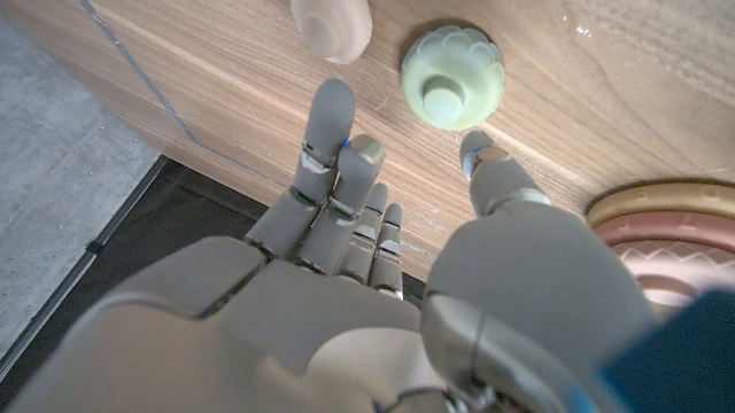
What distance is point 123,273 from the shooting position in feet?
2.10

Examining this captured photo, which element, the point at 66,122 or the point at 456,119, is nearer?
the point at 456,119

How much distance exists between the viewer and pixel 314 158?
0.312 ft

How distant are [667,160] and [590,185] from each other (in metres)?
0.04

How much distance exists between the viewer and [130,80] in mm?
375

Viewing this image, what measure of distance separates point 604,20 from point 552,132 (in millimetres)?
68

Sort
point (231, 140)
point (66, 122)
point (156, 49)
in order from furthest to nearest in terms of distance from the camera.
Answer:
point (66, 122) > point (231, 140) > point (156, 49)

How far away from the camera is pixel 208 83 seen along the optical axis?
295mm

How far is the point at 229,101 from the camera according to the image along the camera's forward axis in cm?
31.3

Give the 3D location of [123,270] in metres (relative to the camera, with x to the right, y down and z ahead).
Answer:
(-0.621, 0.126, 0.642)

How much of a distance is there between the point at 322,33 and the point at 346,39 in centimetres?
1.4

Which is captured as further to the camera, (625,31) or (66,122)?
(66,122)

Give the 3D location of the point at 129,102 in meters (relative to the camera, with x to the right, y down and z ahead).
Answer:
(-0.433, -0.187, 0.458)

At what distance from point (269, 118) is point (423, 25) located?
0.728 feet

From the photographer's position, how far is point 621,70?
130 millimetres

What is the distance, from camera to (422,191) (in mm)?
314

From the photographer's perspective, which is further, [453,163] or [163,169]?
[163,169]

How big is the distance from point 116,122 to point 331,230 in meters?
0.76

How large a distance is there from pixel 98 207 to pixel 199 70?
602 mm

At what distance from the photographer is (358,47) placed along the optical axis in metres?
0.16

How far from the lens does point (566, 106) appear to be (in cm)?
15.6

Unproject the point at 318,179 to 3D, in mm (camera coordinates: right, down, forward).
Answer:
(-20, -13, 99)

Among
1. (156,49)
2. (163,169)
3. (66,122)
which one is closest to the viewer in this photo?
(156,49)
